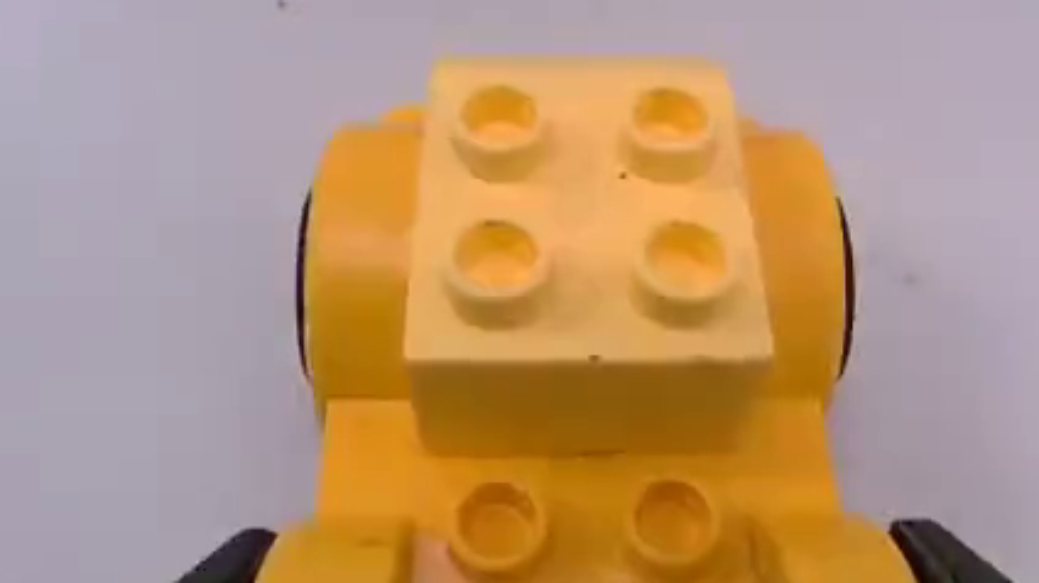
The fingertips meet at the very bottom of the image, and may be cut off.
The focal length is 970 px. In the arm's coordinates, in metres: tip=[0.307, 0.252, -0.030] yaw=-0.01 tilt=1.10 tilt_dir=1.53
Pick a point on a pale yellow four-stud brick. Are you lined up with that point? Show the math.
Pale yellow four-stud brick: at (584, 206)
Where the gripper would land, going straight down: (598, 581)
Offset right in the image ≈ -0.003 m
Offset up in the image ≈ 0.025 m
Image right, in the arm's axes = (cos(yaw), sin(yaw)) = (cos(-0.01), sin(-0.01)) = (1.000, -0.010)
Image up, in the arm's axes = (-sin(yaw), cos(yaw)) = (0.010, 1.000)
Move = offset right × image right + offset up × image up = -0.003 × (1.000, -0.010) + 0.025 × (0.010, 1.000) = (-0.003, 0.025) m
Goal = tip + move = (0.307, 0.252) + (-0.003, 0.025) = (0.304, 0.277) m
Distance to move = √((-0.003)² + 0.025²) = 0.025 m
Lined up (within 0.02 m)? 0.025 ≥ 0.02, so no
